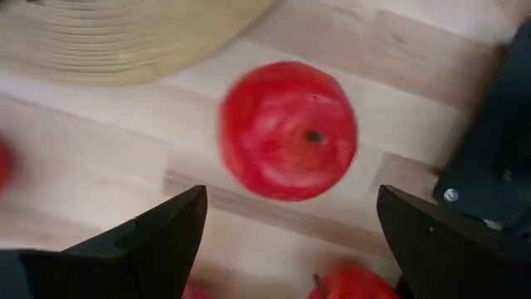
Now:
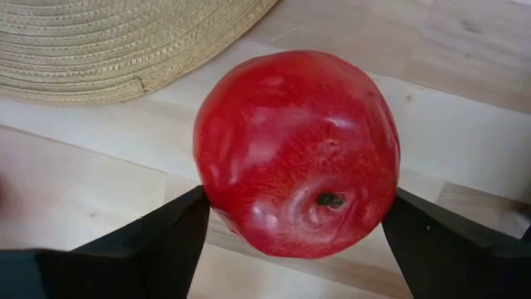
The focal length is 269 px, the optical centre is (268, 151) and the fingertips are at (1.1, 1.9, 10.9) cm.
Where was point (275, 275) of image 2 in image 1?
[256, 231]
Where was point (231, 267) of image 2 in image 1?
[219, 225]
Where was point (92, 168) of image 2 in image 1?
[105, 140]
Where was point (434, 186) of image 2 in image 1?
[378, 154]
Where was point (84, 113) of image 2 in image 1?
[102, 92]
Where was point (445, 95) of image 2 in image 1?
[385, 87]
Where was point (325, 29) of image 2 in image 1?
[301, 34]
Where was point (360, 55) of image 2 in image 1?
[326, 54]
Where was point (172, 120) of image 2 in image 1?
[180, 102]
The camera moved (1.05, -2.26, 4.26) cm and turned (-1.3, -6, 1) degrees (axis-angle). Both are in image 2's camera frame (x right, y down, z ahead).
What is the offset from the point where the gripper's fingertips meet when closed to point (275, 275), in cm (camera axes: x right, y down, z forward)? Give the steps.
Match in image 1: (256, 231)
Lens distortion: small
Corrected for the turn = (256, 231) rotated by (1.3, 6, -1) degrees = (286, 224)
Shift in y = 224 − 275 = -51 px
Pixels from centre = 224 − 151 = 73 px
Depth = (focal length × move down − pixels from centre × move ahead) / shift = (269 × (-2.26) − 73 × 4.26) / (-51) = (-607.94 − 310.98) / (-51) = -918.92 / (-51) = 18.0 cm
Right of the camera = (x − centre x) × depth / focal length = (275 − 268) × 18.0 / 269 = 0.5 cm
Down from the camera = (y − centre y) × depth / focal length = (275 − 151) × 18.0 / 269 = 8.3 cm
From the fingertips = (right, down, depth) − fingertips = (0.5, 8.3, 18.0) − (1.1, 1.9, 10.9) = (-0.6, 6.4, 7.1) cm
Is that point where the fingertips would close? no
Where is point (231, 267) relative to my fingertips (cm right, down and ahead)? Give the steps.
Match in image 1: (219, 225)
Lens distortion: small
Corrected for the turn = (219, 225) rotated by (1.3, 6, -1) degrees = (249, 218)
Shift in y = 218 − 267 = -49 px
Pixels from centre = 218 − 151 = 67 px
Depth = (focal length × move down − pixels from centre × move ahead) / shift = (269 × (-2.26) − 67 × 4.26) / (-49) = (-607.94 − 285.42) / (-49) = -893.36 / (-49) = 18.2 cm
Right of the camera = (x − centre x) × depth / focal length = (231 − 268) × 18.2 / 269 = -2.5 cm
Down from the camera = (y − centre y) × depth / focal length = (267 − 151) × 18.2 / 269 = 7.8 cm
From the fingertips = (right, down, depth) − fingertips = (-2.5, 7.8, 18.2) − (1.1, 1.9, 10.9) = (-3.6, 5.9, 7.3) cm
Is that point where the fingertips would close? no
